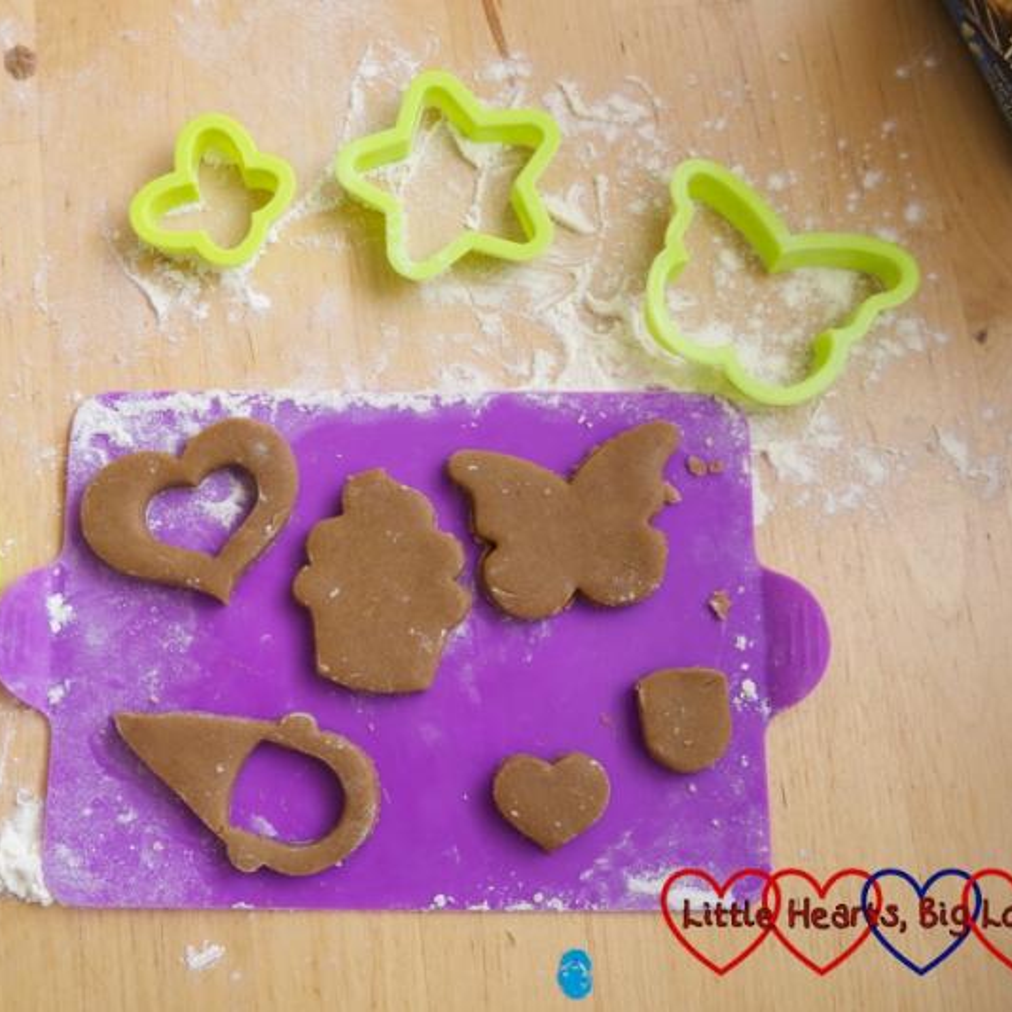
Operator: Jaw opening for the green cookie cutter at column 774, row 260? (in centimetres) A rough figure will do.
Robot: Around 8 centimetres, I'd say.
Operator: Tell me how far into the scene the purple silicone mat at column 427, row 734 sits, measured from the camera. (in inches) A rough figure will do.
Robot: Its depth is about 26 inches.
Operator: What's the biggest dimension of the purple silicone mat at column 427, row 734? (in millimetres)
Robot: It comes to about 276 millimetres.
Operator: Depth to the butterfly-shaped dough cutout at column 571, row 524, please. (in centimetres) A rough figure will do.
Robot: I'd estimate 65 centimetres.
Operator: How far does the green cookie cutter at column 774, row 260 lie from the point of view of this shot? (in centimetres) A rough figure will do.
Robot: Around 68 centimetres.
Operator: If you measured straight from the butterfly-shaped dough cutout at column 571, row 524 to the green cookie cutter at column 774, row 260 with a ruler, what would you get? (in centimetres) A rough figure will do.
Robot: About 12 centimetres apart.
